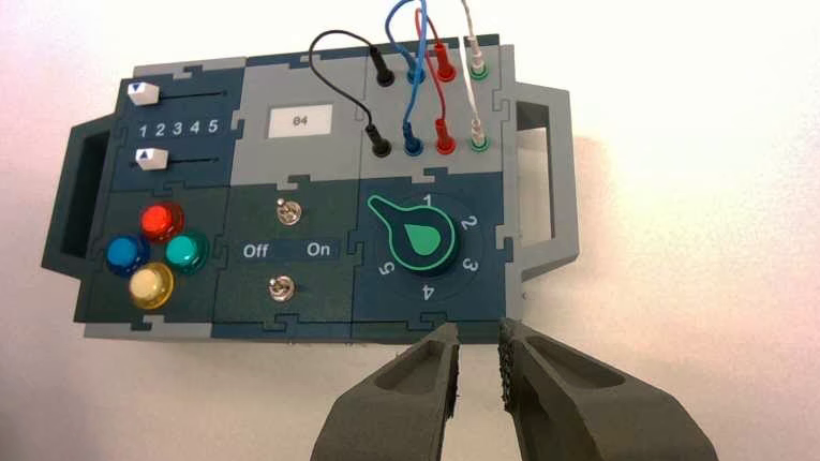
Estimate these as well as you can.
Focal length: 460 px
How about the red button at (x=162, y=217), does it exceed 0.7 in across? yes
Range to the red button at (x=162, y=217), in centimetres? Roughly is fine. Roughly 32 cm.
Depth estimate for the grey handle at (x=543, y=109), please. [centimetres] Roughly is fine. It's 32 cm away.
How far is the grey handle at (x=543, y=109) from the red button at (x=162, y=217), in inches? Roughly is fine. Roughly 11 in.
